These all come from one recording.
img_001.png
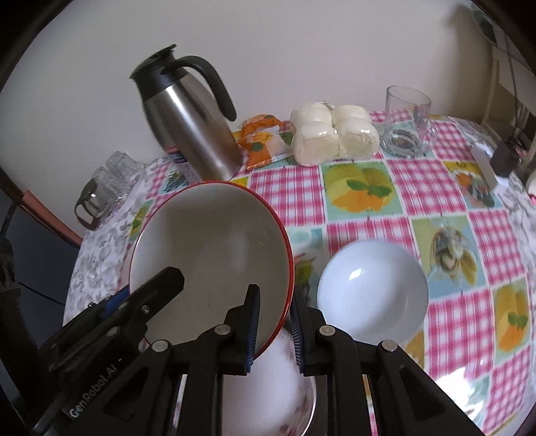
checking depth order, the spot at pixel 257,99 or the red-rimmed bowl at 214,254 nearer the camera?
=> the red-rimmed bowl at 214,254
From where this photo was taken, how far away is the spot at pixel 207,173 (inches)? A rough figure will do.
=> roughly 14 in
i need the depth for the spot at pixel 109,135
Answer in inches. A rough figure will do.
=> roughly 18 in
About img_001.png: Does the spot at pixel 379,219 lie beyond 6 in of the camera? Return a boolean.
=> true
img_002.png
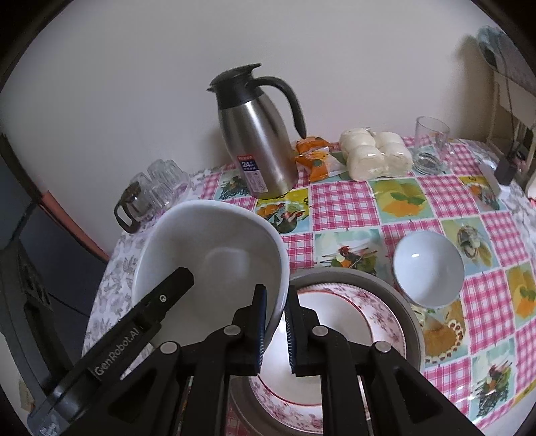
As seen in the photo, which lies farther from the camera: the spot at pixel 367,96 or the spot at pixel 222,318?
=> the spot at pixel 367,96
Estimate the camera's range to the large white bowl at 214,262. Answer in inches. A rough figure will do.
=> roughly 7 in
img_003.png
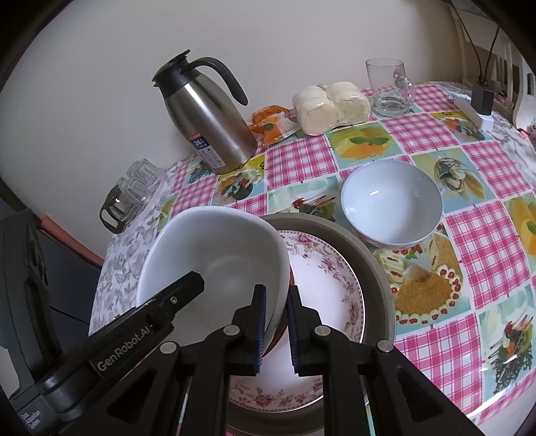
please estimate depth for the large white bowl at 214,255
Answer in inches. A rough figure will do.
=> roughly 7 in
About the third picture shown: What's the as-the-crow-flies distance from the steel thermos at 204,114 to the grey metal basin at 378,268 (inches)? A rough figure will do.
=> roughly 15 in
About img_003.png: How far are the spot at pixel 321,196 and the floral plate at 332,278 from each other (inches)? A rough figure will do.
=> roughly 6 in
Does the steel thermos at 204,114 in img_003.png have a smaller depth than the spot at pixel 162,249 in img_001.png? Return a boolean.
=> false
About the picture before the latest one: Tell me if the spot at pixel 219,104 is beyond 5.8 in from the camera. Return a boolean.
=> true
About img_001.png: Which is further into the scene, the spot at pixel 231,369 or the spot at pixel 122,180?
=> the spot at pixel 122,180
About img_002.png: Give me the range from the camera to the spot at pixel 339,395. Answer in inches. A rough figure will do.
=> roughly 2 in
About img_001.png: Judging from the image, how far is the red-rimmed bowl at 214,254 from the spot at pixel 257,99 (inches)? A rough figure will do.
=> roughly 16 in
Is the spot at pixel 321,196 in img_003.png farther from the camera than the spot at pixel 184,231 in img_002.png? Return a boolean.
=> true
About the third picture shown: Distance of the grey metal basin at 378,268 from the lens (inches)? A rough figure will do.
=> roughly 6 in
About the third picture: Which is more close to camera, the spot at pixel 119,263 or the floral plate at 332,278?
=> the floral plate at 332,278
